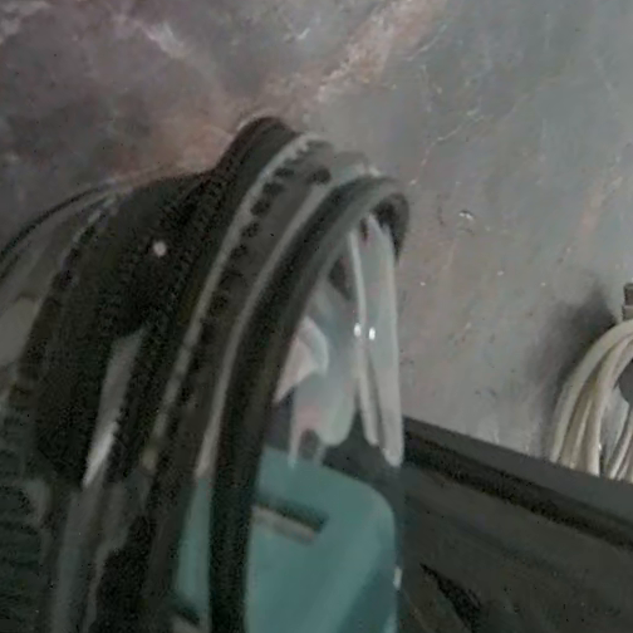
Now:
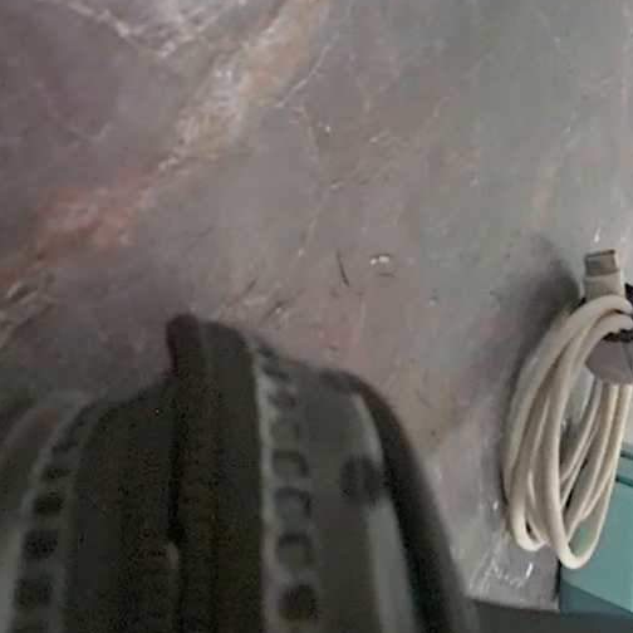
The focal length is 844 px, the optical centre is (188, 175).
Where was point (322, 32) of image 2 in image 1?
[441, 13]
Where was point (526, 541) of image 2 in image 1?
hidden
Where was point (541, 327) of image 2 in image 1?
[586, 343]
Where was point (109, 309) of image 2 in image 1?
hidden
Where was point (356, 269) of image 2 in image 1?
[449, 215]
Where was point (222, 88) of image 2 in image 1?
[376, 31]
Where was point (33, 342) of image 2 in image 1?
hidden
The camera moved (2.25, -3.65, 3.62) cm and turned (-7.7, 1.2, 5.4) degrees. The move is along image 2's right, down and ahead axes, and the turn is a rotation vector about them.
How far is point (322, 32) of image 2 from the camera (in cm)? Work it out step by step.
Match in image 1: (441, 13)
Lens distortion: small, but non-square pixels can throw off triangulation
Estimated depth: about 12.6 cm
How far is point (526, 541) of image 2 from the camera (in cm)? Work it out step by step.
Match in image 1: hidden, so can't triangulate
Estimated depth: about 22.7 cm
